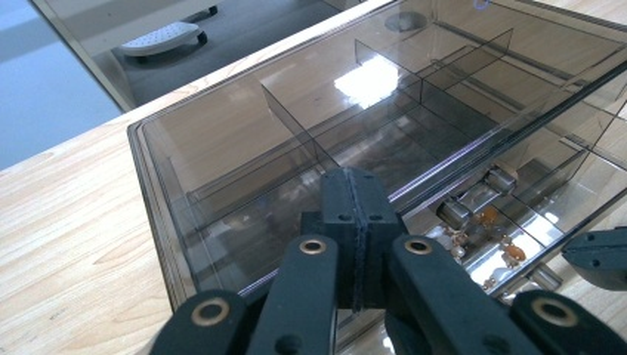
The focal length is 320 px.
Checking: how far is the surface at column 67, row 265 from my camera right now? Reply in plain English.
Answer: I'd estimate 9.8 inches.
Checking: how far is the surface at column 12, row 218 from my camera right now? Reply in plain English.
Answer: I'd estimate 11.5 inches.
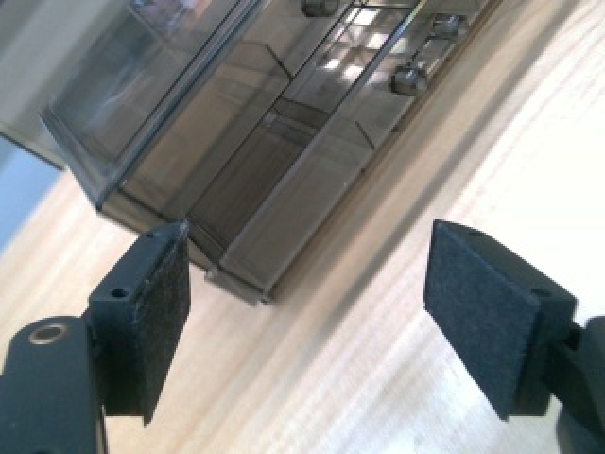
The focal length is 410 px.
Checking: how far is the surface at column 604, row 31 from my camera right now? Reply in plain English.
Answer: I'd estimate 7.3 inches.
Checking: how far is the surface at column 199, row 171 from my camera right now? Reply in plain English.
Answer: I'd estimate 5.9 inches.
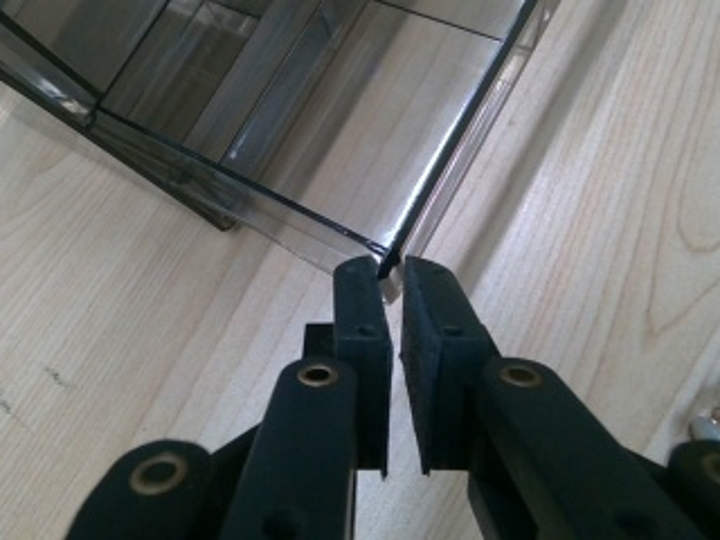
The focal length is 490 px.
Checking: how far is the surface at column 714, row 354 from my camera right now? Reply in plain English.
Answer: I'd estimate 5.5 inches.
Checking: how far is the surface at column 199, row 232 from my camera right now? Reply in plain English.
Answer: I'd estimate 7.1 inches.
